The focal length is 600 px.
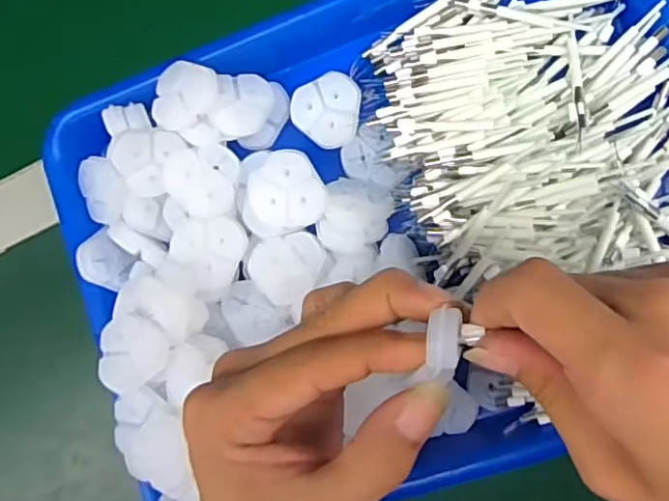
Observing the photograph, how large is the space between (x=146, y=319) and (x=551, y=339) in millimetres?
213

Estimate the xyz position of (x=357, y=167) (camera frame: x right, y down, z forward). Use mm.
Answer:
(14, -44, 317)

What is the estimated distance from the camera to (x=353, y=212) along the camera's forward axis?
0.302m

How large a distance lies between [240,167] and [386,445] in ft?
0.579

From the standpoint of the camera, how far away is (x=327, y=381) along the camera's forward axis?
20.5 cm

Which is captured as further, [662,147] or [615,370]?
[662,147]

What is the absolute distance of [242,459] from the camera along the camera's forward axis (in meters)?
0.213

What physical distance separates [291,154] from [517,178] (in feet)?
0.359

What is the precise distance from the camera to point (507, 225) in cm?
26.3

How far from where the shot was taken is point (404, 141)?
0.291m

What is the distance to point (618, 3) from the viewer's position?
0.267 metres

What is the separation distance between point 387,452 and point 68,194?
0.245m

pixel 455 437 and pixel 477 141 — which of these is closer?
pixel 477 141

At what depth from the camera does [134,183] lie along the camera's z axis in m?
0.319

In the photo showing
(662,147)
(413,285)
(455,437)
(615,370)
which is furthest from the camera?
(455,437)

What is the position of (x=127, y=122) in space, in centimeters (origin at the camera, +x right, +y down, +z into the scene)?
(-10.5, -6.8, 33.2)

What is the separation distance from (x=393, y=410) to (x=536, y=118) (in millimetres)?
154

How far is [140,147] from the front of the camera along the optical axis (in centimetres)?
31.3

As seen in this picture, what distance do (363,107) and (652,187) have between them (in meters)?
0.150

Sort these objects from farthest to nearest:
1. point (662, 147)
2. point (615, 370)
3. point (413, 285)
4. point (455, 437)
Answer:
1. point (455, 437)
2. point (662, 147)
3. point (413, 285)
4. point (615, 370)

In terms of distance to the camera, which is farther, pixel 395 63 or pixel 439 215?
pixel 395 63

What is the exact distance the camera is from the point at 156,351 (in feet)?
1.025

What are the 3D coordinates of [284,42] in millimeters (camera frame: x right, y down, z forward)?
(-25, -115, 333)
